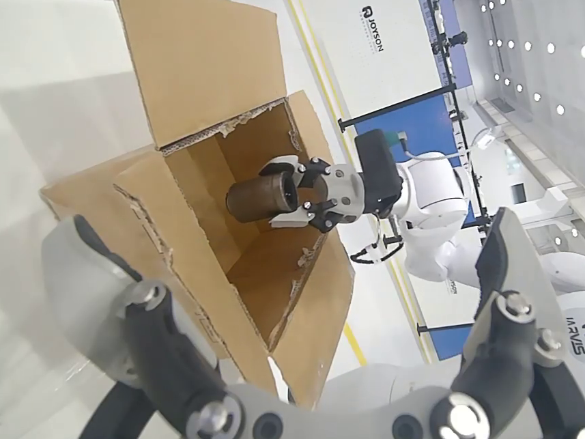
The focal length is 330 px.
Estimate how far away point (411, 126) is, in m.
3.216
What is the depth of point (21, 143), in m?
0.296
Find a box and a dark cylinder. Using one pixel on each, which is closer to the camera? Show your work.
Box: at (263, 292), depth ≈ 43.9 cm
Dark cylinder: at (263, 197), depth ≈ 37.3 cm
Compare the depths: 37.3 < 43.9
Answer: dark cylinder
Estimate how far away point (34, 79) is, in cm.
31.9
